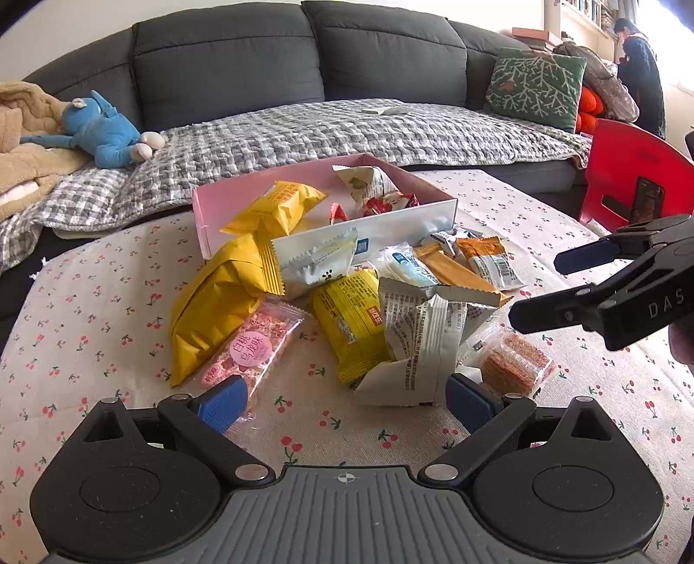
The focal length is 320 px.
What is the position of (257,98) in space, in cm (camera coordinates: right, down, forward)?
(-25.5, -57.0, 76.3)

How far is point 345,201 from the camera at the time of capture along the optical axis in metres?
0.41

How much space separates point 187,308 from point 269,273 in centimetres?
6.0

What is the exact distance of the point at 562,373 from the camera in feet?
0.64

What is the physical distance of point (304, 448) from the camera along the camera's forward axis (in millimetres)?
169

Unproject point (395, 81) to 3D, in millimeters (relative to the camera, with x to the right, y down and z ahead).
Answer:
(158, -721, 884)

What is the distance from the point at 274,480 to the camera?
2.37 inches

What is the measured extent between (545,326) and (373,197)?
248mm

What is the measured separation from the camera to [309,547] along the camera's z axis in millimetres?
41

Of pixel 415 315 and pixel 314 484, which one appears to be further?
pixel 415 315

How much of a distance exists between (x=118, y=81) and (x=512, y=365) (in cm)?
109.4

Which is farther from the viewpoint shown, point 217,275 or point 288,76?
point 288,76

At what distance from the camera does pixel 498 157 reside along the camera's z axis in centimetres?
56.6

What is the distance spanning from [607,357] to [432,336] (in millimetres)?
177

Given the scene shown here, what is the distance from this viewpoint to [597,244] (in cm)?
17.1

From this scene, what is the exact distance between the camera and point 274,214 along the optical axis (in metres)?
0.30

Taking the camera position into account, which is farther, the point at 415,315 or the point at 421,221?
the point at 421,221

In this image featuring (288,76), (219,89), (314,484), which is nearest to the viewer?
(314,484)

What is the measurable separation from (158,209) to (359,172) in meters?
0.28

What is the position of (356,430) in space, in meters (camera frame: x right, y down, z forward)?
(0.005, 0.076, 0.178)

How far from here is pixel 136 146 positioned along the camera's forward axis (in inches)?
20.16

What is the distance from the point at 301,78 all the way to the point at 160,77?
423 millimetres

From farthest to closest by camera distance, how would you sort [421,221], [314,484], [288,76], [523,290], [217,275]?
1. [288,76]
2. [421,221]
3. [523,290]
4. [217,275]
5. [314,484]
